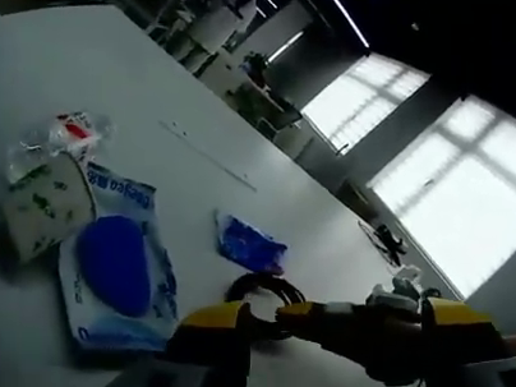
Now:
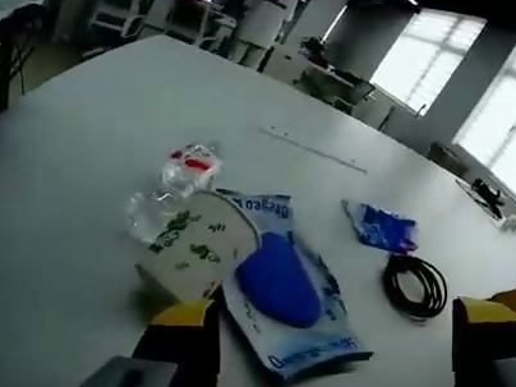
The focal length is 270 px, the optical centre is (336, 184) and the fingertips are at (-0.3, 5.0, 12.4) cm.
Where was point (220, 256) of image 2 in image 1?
[55, 213]
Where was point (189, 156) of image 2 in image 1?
[72, 121]
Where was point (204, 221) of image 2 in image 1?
[52, 177]
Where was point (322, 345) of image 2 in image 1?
[137, 336]
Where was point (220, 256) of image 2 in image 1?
[55, 212]
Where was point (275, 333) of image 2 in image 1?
[94, 310]
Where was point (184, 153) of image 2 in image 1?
[69, 118]
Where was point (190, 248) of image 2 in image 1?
[33, 196]
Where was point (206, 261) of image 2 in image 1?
[42, 212]
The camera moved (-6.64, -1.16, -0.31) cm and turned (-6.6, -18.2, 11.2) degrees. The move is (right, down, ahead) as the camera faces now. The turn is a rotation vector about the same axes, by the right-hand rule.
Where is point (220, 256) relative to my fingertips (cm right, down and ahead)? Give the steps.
Same point in image 1: (55, 213)
Lens distortion: too large to triangulate
Estimated depth: about 16.6 cm
Right of the camera: about -7.9 cm
Down from the camera: about 4.9 cm
Offset = (right, down, depth) - fingertips = (-7.9, 4.9, 16.6) - (-0.3, 5.0, 12.4) = (-7.6, -0.1, 4.2) cm
Between the fingers? no
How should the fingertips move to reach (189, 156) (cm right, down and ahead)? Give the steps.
Same point in image 1: (72, 121)
Lens distortion: too large to triangulate
Estimated depth: about 23.8 cm
Right of the camera: about -14.5 cm
Down from the camera: about -2.8 cm
Offset = (right, down, depth) - fingertips = (-14.5, -2.8, 23.8) - (-0.3, 5.0, 12.4) = (-14.2, -7.8, 11.4) cm
Between the fingers? no
